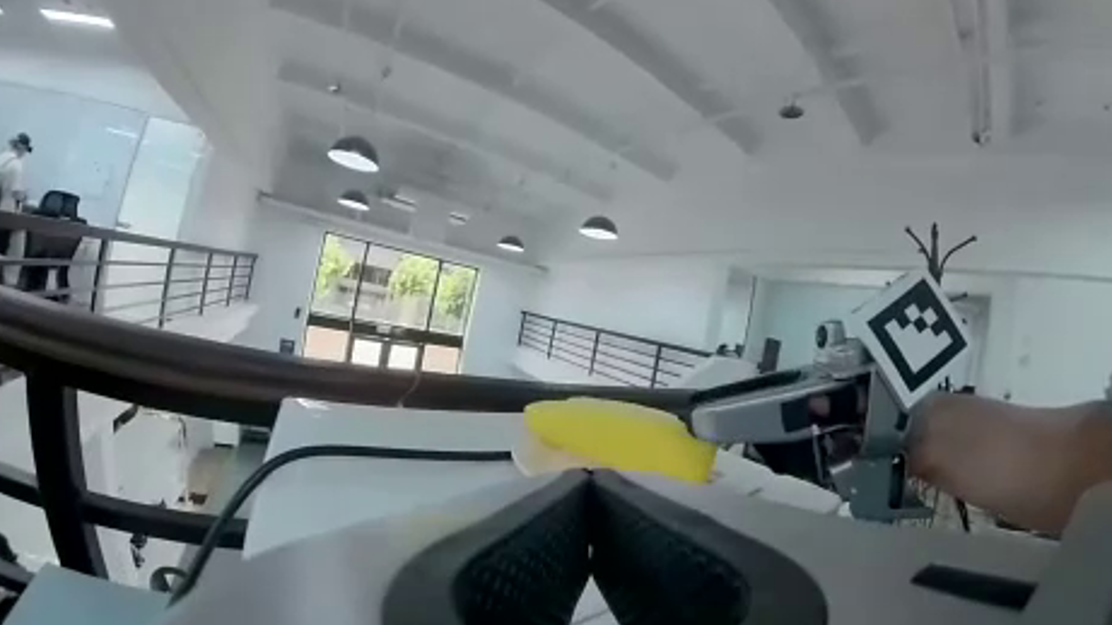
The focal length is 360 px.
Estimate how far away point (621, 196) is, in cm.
597.6
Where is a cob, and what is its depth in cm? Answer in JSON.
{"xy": [621, 442], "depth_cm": 27.4}
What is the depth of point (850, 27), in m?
2.095
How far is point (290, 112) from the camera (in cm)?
432.3
